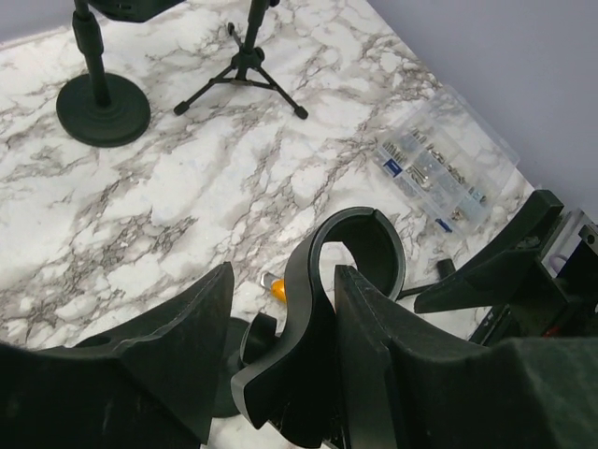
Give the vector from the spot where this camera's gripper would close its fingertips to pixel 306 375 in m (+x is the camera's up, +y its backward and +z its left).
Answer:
(-0.035, 0.014, -0.008)

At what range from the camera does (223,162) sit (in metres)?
0.513

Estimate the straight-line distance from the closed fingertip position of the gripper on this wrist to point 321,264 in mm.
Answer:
361

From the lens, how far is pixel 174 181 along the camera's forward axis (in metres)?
0.481

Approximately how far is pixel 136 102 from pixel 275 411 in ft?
1.554

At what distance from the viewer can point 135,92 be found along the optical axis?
0.490 meters

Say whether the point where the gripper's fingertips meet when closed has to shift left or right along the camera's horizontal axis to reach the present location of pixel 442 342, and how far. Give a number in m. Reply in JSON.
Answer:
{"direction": "right", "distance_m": 0.034}

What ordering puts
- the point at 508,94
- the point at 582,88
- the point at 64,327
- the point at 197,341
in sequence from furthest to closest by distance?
the point at 508,94 > the point at 582,88 > the point at 64,327 > the point at 197,341

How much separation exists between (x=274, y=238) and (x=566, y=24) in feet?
1.853

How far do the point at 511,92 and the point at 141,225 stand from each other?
2.214 feet

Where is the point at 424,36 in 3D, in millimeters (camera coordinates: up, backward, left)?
(385, -725, -246)

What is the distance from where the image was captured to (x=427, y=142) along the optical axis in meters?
0.597

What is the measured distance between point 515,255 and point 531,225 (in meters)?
0.024

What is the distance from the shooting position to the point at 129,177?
1.519 ft

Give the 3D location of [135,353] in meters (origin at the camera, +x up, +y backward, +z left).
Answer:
(-0.022, -0.063, 0.029)

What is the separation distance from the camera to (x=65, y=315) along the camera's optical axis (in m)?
0.391

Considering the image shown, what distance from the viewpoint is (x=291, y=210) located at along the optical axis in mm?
521

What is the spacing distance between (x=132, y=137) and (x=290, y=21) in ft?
1.194

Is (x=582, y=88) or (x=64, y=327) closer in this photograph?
(x=64, y=327)

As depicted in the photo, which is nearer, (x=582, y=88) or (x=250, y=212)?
(x=250, y=212)

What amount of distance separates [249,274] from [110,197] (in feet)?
0.638

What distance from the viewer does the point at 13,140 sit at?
43.4 cm

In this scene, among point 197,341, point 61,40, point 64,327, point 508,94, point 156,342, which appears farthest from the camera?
point 508,94

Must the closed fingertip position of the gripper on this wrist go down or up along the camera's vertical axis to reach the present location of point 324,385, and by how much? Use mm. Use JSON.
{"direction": "down", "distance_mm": 40}

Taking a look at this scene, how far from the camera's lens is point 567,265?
0.250m

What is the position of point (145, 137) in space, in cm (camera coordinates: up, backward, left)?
(12.3, -48.8, 21.0)
